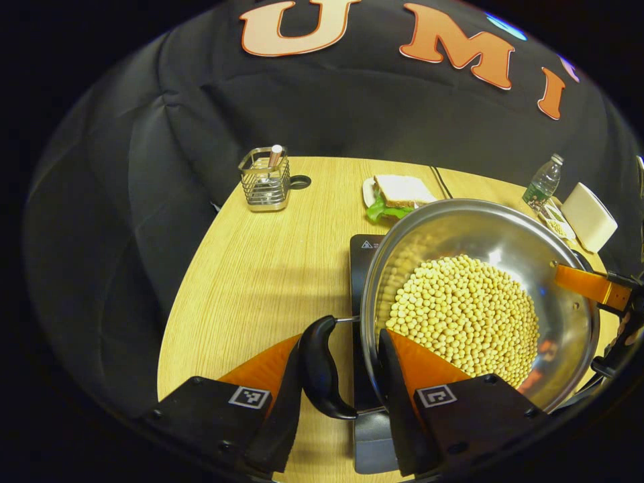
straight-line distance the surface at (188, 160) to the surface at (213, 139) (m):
0.122
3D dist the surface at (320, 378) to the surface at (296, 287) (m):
0.220
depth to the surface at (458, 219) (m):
0.188
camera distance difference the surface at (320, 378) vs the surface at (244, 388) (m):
0.029
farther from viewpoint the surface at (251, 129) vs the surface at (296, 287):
surface at (251, 129)
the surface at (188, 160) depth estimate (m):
0.577
